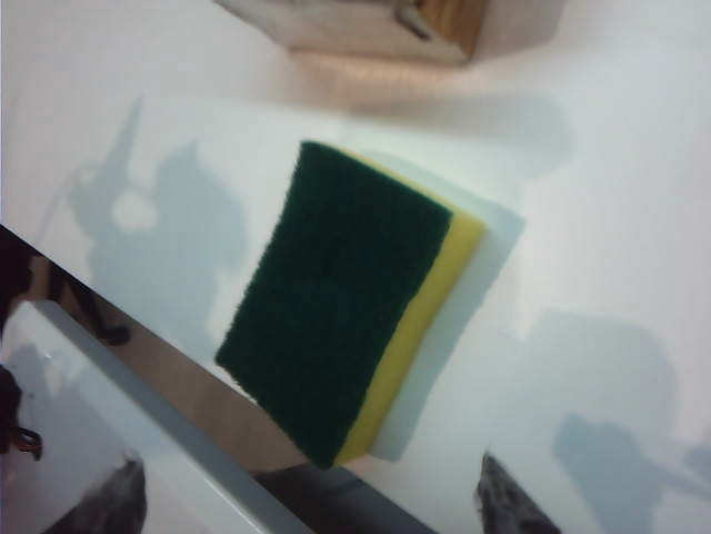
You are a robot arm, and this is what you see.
Q: If the gripper moves 180 millimeters in the direction it points, is it still short of the sponge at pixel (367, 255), or not? Answer yes or no.
A: no
Q: What's the sideways correction so the jaws line up with the sponge in millimetres? No need to be exact. Use a full sentence.
A: The off-center distance of the sponge from the gripper centerline is 9 millimeters to the right.
